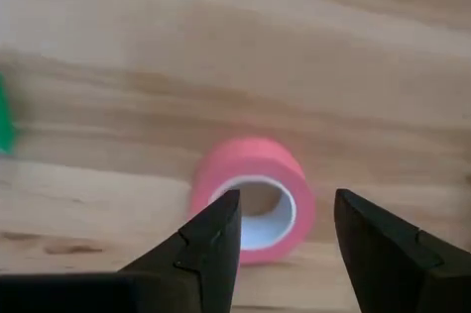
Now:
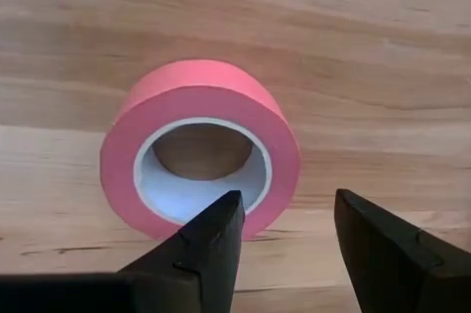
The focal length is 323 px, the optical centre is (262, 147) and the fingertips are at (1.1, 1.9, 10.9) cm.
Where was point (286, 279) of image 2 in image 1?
[299, 301]
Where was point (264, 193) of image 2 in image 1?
[288, 229]
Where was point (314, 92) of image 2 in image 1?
[327, 161]
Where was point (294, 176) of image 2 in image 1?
[310, 217]
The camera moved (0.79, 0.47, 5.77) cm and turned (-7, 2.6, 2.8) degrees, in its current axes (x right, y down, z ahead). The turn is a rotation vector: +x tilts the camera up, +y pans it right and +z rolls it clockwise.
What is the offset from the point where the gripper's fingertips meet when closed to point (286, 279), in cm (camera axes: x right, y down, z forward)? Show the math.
Match in image 1: (299, 301)
Lens distortion: small
Without the rotation = (299, 301) rotated by (7, -2.6, -2.8) degrees = (289, 253)
Disparity in y = 253 - 279 = -26 px
Pixels from centre = 253 - 147 = 106 px
Depth = (focal length × move down - pixels from centre × move ahead) / disparity = (323 × 0.47 - 106 × 5.77) / (-26) = (151.81 - 611.62) / (-26) = -459.81 / (-26) = 17.7 cm
Right of the camera = (x - centre x) × depth / focal length = (286 - 262) × 17.7 / 323 = 1.3 cm
Down from the camera = (y - centre y) × depth / focal length = (279 - 147) × 17.7 / 323 = 7.2 cm
From the fingertips = (right, down, depth) - fingertips = (1.3, 7.2, 17.7) - (1.1, 1.9, 10.9) = (0.2, 5.3, 6.8) cm
Between the fingers? no
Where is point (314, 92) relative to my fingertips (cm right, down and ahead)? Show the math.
Match in image 1: (327, 161)
Lens distortion: small
Without the rotation = (327, 161) rotated by (7, -2.6, -2.8) degrees = (312, 119)
Disparity in y = 119 - 92 = 27 px
Pixels from centre = 119 - 147 = -28 px
Depth = (focal length × move down - pixels from centre × move ahead) / disparity = (323 × 0.47 - (-28) × 5.77) / 27 = (151.81 - (-161.56)) / 27 = 313.37 / 27 = 11.6 cm
Right of the camera = (x - centre x) × depth / focal length = (314 - 262) × 11.6 / 323 = 1.9 cm
Down from the camera = (y - centre y) × depth / focal length = (92 - 147) × 11.6 / 323 = -2.0 cm
From the fingertips = (right, down, depth) - fingertips = (1.9, -2.0, 11.6) - (1.1, 1.9, 10.9) = (0.8, -3.9, 0.7) cm
Between the fingers? no
